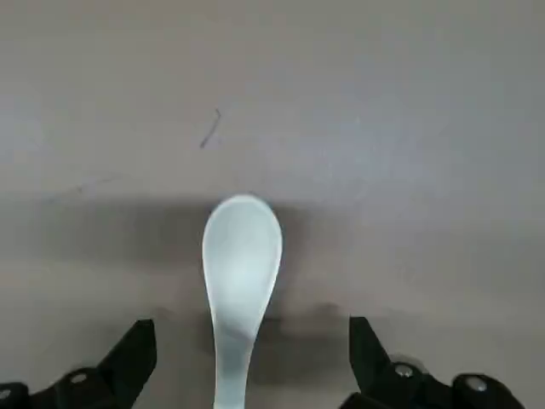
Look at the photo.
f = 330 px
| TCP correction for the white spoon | left by 0 centimetres and up by 4 centimetres |
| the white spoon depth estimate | 14 centimetres |
